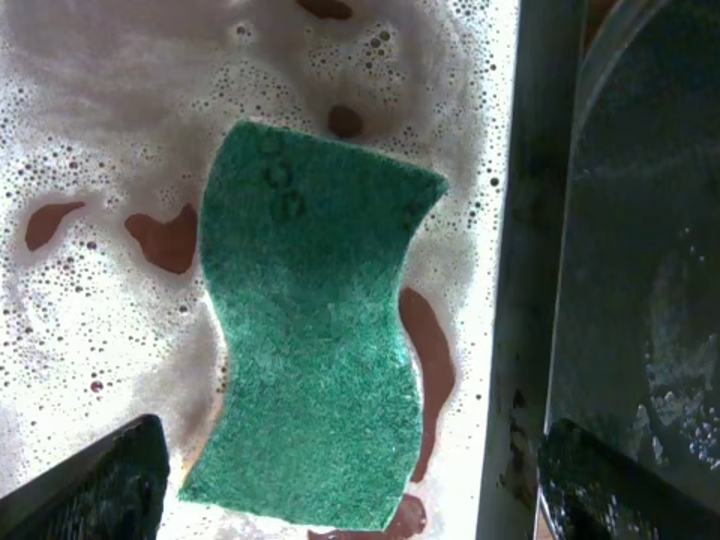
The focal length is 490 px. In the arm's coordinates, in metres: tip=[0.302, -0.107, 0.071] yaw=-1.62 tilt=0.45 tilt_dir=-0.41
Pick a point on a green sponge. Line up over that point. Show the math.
Green sponge: pixel (314, 345)
Where the gripper would land: (323, 378)
Gap right in the picture ≈ -0.003 m
Gap up in the picture ≈ 0.010 m
Picture right, in the arm's axes = (cos(yaw), sin(yaw)) = (cos(-1.62), sin(-1.62)) = (-0.049, -0.999)
Picture up, in the arm's axes = (-sin(yaw), cos(yaw)) = (0.999, -0.049)
Move = gap right · picture right + gap up · picture up = -0.003 · (-0.049, -0.999) + 0.010 · (0.999, -0.049) = (0.010, 0.003) m
Target = tip + move = (0.302, -0.107) + (0.010, 0.003) = (0.312, -0.104) m
Length of the move = √(0.010² + 0.003²) = 0.010 m
Lined up before the move (within 0.02 m)? 0.010 < 0.02, so yes
